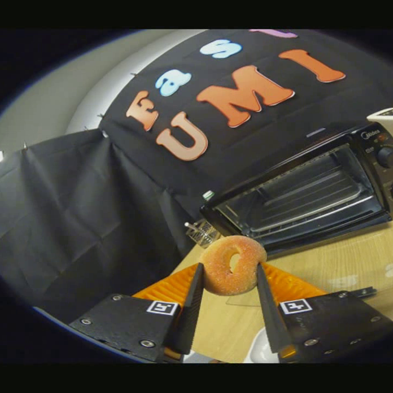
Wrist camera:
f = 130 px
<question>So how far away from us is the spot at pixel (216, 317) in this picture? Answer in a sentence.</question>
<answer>Relative to the camera, the spot at pixel (216, 317) sits at a depth of 0.208 metres.</answer>
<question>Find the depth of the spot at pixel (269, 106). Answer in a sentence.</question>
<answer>The estimated depth of the spot at pixel (269, 106) from the camera is 0.429 metres.</answer>
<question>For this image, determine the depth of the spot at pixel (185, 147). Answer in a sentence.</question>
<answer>From the look of it, the spot at pixel (185, 147) is 0.717 metres from the camera.</answer>
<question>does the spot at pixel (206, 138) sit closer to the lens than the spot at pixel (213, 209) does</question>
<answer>No.</answer>
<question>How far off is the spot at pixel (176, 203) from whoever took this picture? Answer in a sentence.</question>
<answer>The spot at pixel (176, 203) lies at roughly 0.864 metres from the camera.</answer>
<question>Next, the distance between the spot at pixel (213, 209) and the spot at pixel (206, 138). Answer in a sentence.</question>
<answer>The direct distance between the spot at pixel (213, 209) and the spot at pixel (206, 138) works out to 0.491 metres.</answer>
